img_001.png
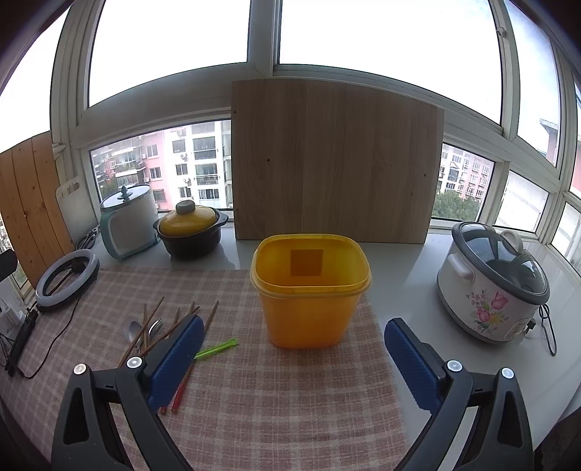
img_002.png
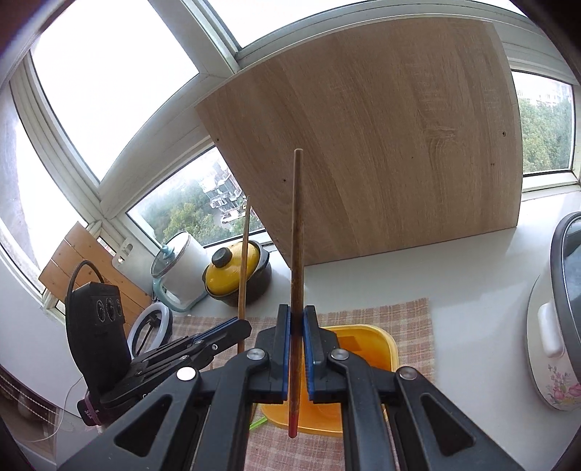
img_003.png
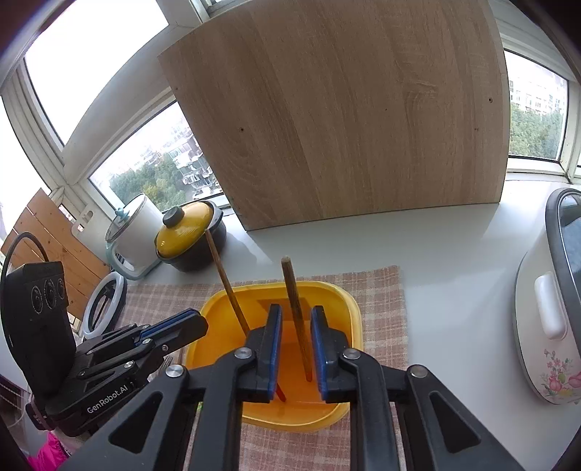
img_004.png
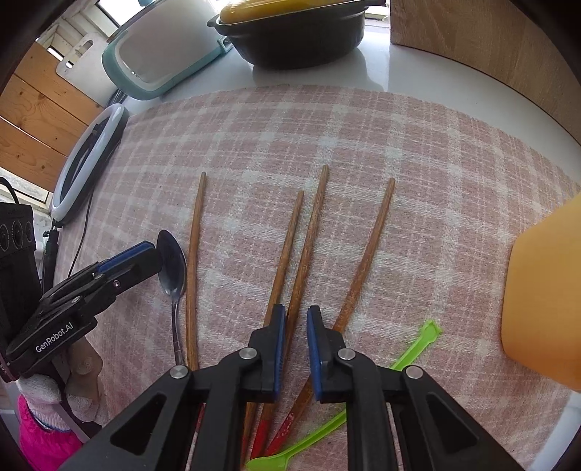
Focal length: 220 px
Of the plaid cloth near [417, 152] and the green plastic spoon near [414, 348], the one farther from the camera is the plaid cloth.
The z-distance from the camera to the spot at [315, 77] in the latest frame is 17.0 centimeters.
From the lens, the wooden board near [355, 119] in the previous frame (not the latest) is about 27.5 centimeters away.
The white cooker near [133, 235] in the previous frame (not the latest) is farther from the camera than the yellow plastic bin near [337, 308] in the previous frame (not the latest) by 26.9 centimeters.
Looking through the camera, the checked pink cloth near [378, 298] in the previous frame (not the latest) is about 28.9 centimeters away.
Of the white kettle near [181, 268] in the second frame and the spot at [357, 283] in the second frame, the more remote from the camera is the white kettle near [181, 268] in the second frame.
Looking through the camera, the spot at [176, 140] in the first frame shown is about 54.6 centimeters away.
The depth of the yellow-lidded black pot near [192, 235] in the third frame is 39.4 centimeters.
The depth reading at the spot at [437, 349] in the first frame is 30.4 centimeters.
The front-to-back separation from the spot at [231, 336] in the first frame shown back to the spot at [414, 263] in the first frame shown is 18.2 centimeters.
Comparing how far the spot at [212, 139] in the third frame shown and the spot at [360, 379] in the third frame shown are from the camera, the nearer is the spot at [360, 379] in the third frame shown.
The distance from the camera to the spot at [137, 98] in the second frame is 33.6 centimeters.
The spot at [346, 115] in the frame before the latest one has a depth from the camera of 27.3 centimeters.
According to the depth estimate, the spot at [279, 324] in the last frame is 9.9 centimeters from the camera.
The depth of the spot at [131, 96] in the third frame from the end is 33.0 centimeters.
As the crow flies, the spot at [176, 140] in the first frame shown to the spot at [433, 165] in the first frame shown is 74.9 centimeters.
